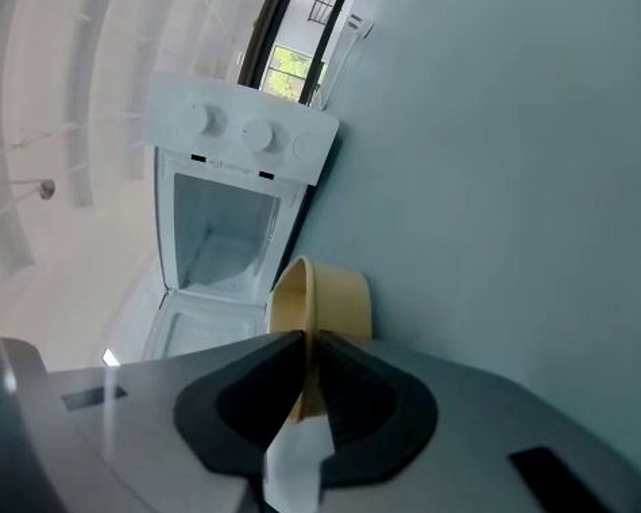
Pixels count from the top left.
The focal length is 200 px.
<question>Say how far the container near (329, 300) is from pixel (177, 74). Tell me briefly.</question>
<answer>roughly 28.5 cm</answer>
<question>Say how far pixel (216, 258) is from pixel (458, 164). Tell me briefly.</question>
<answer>roughly 59.2 cm</answer>
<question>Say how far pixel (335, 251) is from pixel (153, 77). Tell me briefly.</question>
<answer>roughly 30.2 cm</answer>
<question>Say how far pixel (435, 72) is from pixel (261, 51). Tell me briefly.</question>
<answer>roughly 71.3 cm</answer>
